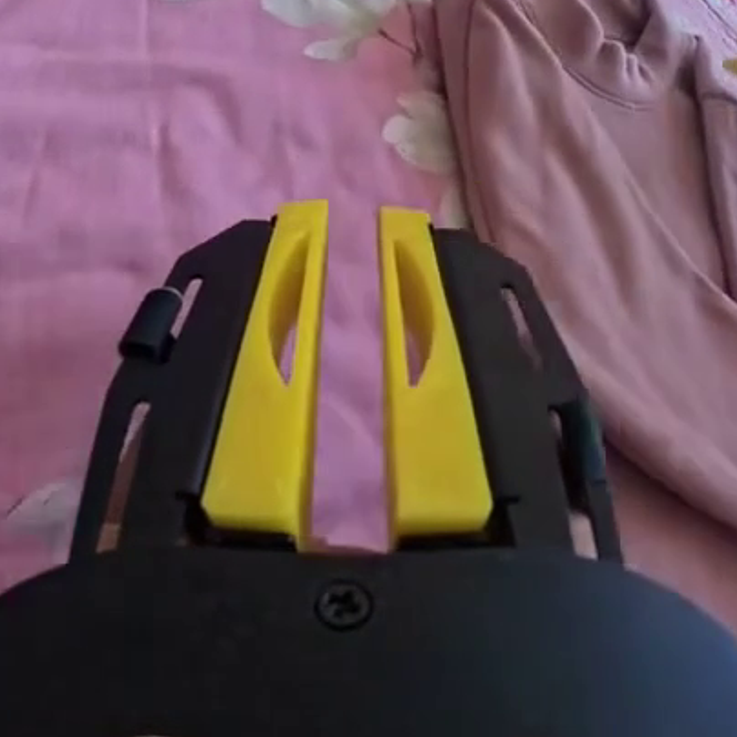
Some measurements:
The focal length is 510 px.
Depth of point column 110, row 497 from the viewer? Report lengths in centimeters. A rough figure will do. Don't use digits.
Seven centimetres
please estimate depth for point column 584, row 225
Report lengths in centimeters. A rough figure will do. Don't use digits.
Thirty centimetres
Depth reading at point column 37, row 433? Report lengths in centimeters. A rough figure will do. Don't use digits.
Seventeen centimetres
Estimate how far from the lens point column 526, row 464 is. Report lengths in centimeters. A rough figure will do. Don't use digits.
Seven centimetres
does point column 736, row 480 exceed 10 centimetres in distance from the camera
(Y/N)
Y
